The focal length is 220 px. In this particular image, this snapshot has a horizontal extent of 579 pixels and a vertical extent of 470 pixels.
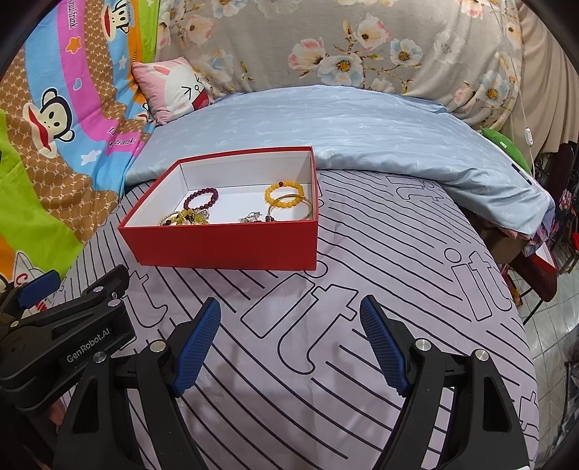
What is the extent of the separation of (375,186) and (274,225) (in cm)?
23.2

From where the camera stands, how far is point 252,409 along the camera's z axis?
14.0cm

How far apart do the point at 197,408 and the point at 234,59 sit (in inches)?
48.91

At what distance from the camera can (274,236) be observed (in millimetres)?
201

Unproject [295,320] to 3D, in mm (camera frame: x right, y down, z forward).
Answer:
(4, 69, 196)

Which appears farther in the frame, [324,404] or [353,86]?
[353,86]

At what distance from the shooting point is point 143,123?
1.827 ft

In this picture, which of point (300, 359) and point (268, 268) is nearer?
point (300, 359)

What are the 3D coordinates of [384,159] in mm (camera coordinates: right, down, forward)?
(171, -152, 364)

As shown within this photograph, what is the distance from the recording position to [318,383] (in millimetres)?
153

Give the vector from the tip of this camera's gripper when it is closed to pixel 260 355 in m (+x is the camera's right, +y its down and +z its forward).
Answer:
(-0.027, 0.059, 0.045)

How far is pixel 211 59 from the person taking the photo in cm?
78.4

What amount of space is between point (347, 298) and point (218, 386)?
0.144 meters

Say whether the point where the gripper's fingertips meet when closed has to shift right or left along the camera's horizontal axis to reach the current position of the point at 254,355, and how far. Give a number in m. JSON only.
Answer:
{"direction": "left", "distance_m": 0.032}

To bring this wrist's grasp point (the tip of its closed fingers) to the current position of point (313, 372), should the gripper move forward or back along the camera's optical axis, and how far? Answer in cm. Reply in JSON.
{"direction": "forward", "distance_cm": 3.1}

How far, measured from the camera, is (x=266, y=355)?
173mm

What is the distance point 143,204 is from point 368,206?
12.45 inches

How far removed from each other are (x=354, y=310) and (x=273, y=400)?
4.26 inches

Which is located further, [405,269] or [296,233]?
[405,269]

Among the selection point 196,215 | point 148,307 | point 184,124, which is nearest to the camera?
point 148,307

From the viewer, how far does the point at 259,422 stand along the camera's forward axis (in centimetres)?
13.1

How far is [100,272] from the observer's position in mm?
241

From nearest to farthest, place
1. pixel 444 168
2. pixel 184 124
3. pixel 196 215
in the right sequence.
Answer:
pixel 196 215
pixel 444 168
pixel 184 124

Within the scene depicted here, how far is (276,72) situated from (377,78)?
502mm

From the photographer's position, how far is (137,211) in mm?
243

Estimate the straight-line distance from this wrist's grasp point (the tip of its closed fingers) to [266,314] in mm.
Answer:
81

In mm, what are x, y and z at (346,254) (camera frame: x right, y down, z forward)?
(63, 12, 246)
